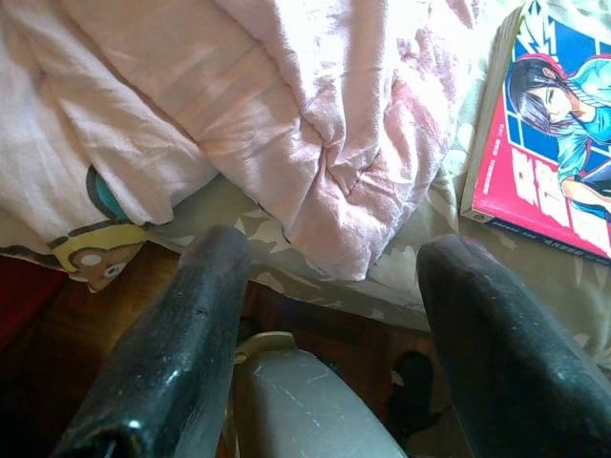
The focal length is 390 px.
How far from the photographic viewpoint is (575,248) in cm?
25.1

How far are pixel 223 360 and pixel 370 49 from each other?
17.4cm

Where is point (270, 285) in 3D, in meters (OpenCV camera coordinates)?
(-0.031, 0.049, 0.320)

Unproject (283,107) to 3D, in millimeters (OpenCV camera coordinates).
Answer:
(-12, -57, 183)

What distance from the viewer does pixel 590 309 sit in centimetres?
27.4

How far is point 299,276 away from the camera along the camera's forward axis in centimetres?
28.6

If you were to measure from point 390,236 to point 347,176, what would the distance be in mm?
51

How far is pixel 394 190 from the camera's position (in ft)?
0.729

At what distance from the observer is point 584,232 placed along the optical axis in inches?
9.84

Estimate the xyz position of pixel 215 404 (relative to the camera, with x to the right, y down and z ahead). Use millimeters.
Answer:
(-16, 31, 67)

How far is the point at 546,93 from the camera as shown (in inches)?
10.00

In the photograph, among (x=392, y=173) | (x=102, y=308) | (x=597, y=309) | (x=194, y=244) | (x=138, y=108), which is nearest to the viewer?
(x=194, y=244)

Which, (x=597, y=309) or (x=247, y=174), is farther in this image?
(x=597, y=309)

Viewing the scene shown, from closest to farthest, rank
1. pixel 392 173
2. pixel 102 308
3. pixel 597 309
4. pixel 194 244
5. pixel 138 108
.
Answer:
pixel 194 244
pixel 138 108
pixel 392 173
pixel 597 309
pixel 102 308

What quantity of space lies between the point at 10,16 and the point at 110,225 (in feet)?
0.329

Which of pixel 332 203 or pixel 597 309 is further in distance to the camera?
pixel 597 309

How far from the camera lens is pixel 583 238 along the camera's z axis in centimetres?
24.9

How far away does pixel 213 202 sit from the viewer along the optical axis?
8.93 inches

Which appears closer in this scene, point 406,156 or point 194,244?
point 194,244

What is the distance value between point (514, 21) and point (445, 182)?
0.401 ft

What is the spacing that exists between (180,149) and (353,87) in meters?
0.093

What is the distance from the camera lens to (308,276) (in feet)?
0.914

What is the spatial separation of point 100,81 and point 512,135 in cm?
23.8
